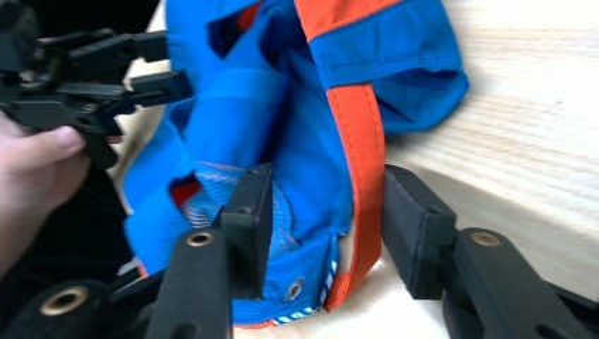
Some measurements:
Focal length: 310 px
Input: What's farther from the viewpoint: pixel (548, 17) or the orange strap at (362, 177)?
1. the orange strap at (362, 177)
2. pixel (548, 17)
Output: 2
Input: the camera and pixel (225, 117) less than 400 mm apart?
1. No
2. Yes
Output: 2
Input: Of pixel (425, 105) and pixel (461, 307), which sits deeper in the scene?
1. pixel (461, 307)
2. pixel (425, 105)
Output: 2
